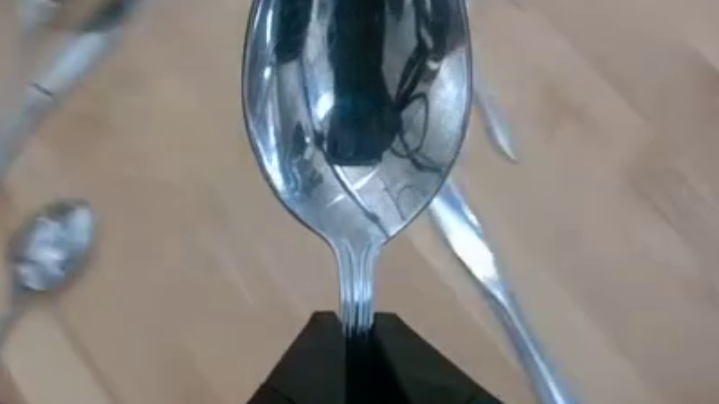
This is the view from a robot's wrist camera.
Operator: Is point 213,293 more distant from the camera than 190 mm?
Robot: Yep.
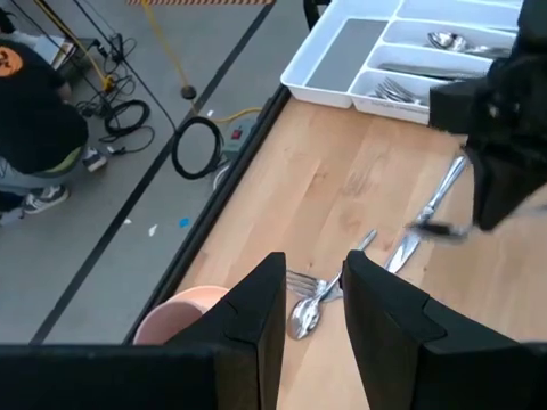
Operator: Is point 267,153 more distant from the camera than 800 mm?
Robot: Nope.
